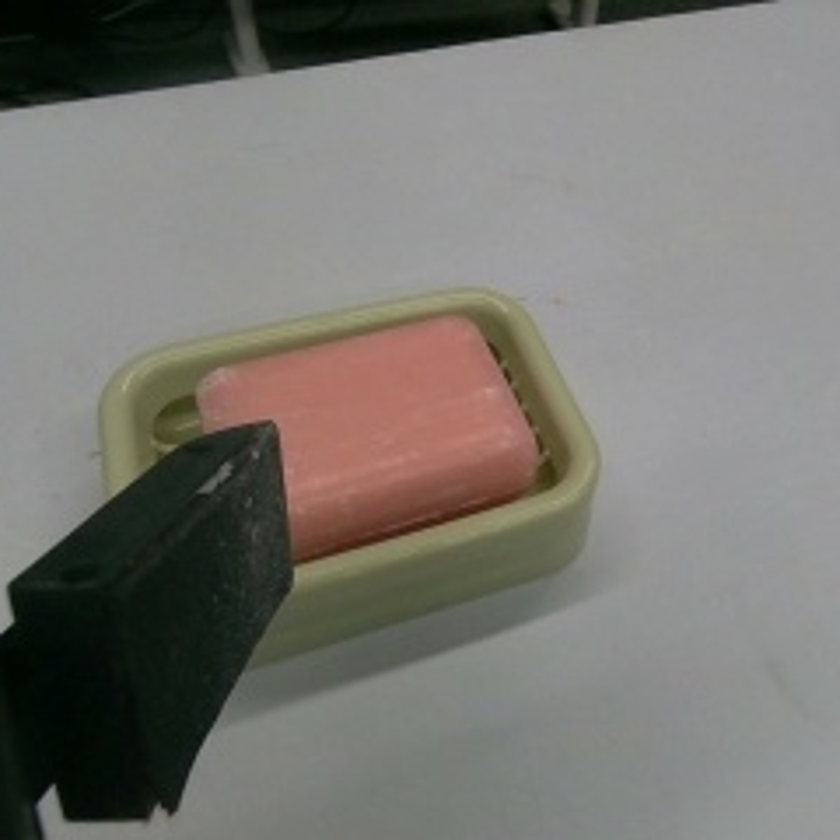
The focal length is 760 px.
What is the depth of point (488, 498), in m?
0.194
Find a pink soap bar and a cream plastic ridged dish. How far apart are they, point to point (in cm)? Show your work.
Pink soap bar: pixel (386, 404), depth ≈ 19.0 cm
Cream plastic ridged dish: pixel (456, 561), depth ≈ 19.1 cm
Offset in the image plane ≈ 4.3 cm
Depth offset = 19.1 - 19.0 = 0.1 cm
Distance = √(offset in the image plane² + depth offset²) = √(4.3² + 0.1²) = 4.3 cm
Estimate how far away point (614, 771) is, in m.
0.187
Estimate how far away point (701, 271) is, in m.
0.300
